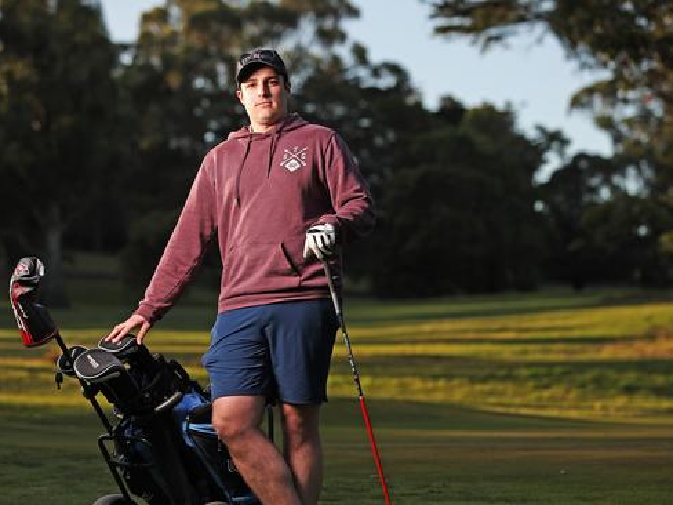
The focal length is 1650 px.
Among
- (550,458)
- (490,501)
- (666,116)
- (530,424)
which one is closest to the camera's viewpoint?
(490,501)

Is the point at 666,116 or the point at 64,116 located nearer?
the point at 666,116

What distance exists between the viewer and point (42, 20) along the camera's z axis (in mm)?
67709

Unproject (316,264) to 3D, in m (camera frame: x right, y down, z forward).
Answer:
(-0.07, 0.04, 6.14)

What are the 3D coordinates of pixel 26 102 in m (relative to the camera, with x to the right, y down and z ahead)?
(-12.71, -6.14, 67.45)

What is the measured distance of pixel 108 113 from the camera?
70056mm

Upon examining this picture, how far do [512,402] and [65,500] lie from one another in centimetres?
1777

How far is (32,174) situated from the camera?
7070 cm

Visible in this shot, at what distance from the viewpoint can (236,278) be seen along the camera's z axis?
6.21 metres

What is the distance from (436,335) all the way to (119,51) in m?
32.1

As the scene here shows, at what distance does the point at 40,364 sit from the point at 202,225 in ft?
80.6

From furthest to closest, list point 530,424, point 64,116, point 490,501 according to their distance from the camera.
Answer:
point 64,116, point 530,424, point 490,501

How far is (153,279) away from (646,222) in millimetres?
46411

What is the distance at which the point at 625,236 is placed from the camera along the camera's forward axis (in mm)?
56051

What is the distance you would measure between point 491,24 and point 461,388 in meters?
8.71

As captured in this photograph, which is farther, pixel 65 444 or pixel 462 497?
pixel 65 444

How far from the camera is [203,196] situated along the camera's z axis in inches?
256

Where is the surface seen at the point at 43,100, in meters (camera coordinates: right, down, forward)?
(-12.23, -6.36, 68.58)

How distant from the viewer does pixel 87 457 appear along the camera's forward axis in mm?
13231

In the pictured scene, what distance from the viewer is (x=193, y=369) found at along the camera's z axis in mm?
29670

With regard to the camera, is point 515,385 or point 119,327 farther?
point 515,385

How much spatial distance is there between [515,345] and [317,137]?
3268cm

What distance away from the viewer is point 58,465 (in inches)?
488
